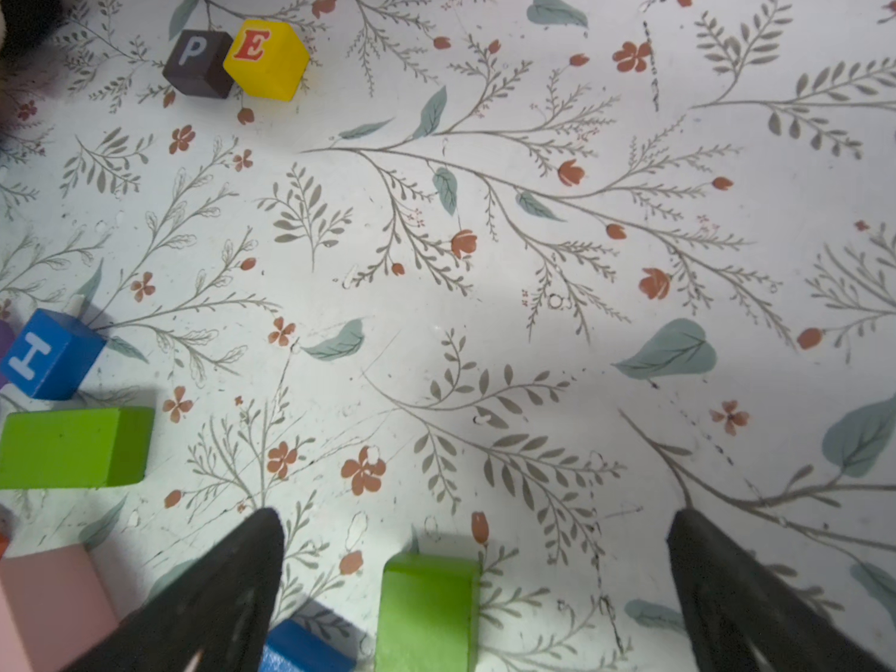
How far do I need to slide sideways to line up with the pale pink block @ (39, 608)? Use m. Round it. Reply in plain English.
Answer:
0.15 m to the left, roughly.
Looking down the gripper's axis, how far ahead of the tips is the pale pink block @ (39, 608)? Use m. Round it. Reply in plain English.
Answer:
About 0.02 m.
From the wrist camera's point of view, how high or low is the pale pink block @ (39, 608) relative to the gripper's aim? Use m. Round it. Reply in plain English.
Answer:
Go 0.06 m down.
